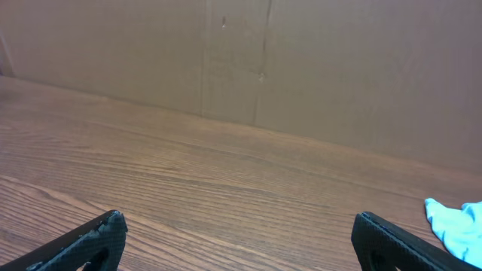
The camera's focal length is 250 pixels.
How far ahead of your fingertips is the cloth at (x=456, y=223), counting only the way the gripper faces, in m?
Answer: Roughly 0.213 m ahead of the tips.
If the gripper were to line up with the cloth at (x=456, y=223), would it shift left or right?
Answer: Should be right.
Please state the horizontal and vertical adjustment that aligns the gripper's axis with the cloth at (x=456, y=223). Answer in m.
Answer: Shift 0.332 m right and 0.207 m down.
